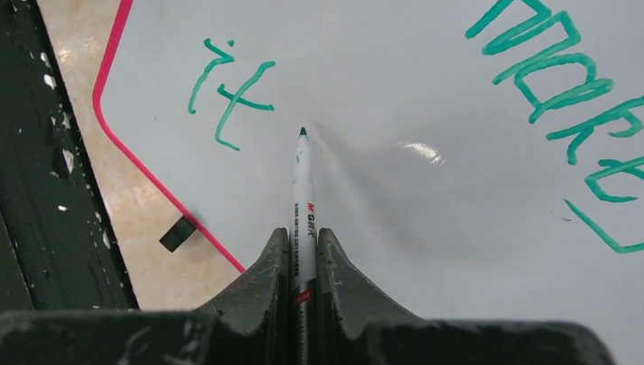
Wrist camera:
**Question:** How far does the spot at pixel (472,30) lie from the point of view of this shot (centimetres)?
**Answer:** 13.8 centimetres.

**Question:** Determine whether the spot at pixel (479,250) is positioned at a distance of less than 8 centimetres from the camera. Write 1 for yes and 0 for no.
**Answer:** 0

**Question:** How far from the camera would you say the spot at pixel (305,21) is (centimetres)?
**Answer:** 16.3 centimetres.

